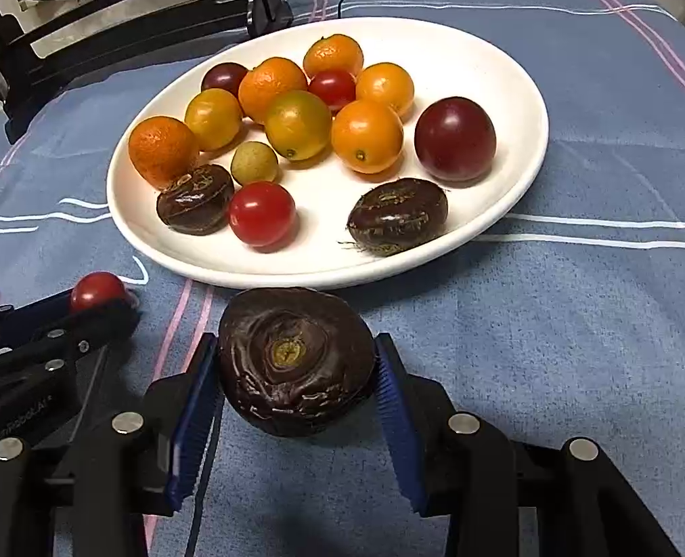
How far off is point column 86, row 368 from whoever took this picture? [mm] Answer: 175
Estimate the camera's range to point column 185, row 214. [mm] Answer: 191
Please tell me the depth of point column 157, row 490 as seen from the camera. [mm] Answer: 63
What distance separates point column 198, row 415 from the camera? [mm] Answer: 87
Figure out whether point column 227, row 442 or point column 269, row 255 is nearer the camera. Answer: point column 227, row 442
Less than 100 mm between the lens and point column 490, row 257? Write 1 for yes and 0 for no. Answer: 0
Distance, point column 86, row 368 to point column 185, row 214? [mm] Answer: 93
